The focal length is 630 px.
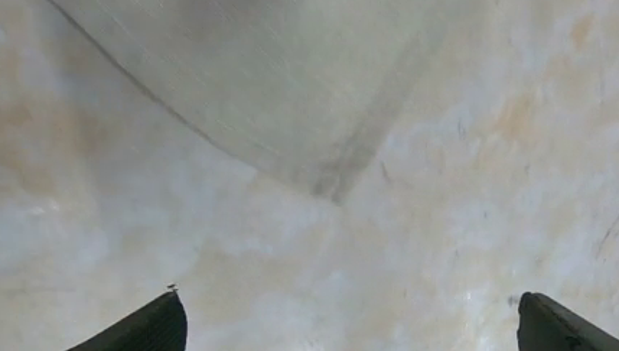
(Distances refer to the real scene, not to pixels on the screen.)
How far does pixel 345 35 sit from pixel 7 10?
10.3 cm

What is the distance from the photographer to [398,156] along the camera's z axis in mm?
246

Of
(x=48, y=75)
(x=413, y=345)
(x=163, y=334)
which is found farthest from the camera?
(x=413, y=345)

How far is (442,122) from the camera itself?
0.251 meters

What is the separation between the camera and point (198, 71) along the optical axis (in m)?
0.200

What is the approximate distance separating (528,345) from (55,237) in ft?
0.468

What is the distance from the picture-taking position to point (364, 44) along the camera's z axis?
0.223 meters

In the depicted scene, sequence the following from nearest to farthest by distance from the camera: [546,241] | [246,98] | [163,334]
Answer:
[163,334], [246,98], [546,241]

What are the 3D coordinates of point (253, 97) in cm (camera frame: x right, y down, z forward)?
(-1.8, -2.5, 21.1)

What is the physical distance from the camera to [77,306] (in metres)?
0.205

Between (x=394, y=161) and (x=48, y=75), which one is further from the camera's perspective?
(x=394, y=161)

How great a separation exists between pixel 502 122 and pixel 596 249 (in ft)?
0.373

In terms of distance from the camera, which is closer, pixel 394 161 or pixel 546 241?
pixel 394 161

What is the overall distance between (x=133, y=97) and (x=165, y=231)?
0.150ft

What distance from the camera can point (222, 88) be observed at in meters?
0.205

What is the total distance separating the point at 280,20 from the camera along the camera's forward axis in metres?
0.207

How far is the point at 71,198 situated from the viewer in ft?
0.639

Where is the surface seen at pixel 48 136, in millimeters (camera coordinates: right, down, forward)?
(-75, -11, 186)

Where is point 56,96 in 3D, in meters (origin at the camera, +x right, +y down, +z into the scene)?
(-0.071, -0.022, 0.184)

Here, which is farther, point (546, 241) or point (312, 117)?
point (546, 241)

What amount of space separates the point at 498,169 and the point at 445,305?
0.222 ft

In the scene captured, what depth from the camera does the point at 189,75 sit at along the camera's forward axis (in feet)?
0.654

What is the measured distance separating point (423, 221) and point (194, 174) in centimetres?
10.3
